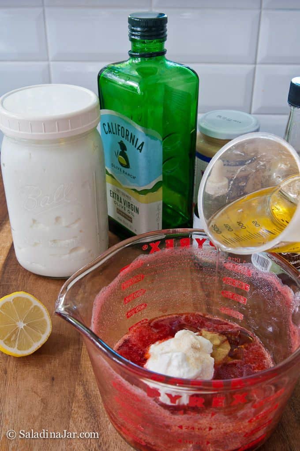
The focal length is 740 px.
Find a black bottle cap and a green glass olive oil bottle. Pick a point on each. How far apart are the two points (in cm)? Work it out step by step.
Black bottle cap: pixel (148, 25), depth ≈ 69.4 cm
Green glass olive oil bottle: pixel (148, 132), depth ≈ 71.9 cm
Difference across the image ≈ 9.8 cm
Depth difference = 71.9 - 69.4 = 2.5 cm
Straight-line distance = √(difference across the image² + depth difference²) = √(9.8² + 2.5²) = 10.1 cm
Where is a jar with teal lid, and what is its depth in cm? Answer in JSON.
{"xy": [215, 140], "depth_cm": 75.8}
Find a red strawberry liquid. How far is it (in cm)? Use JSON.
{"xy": [196, 322], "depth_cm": 70.2}
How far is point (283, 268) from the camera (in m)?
0.65
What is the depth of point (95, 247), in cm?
75.9
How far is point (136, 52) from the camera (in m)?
0.73
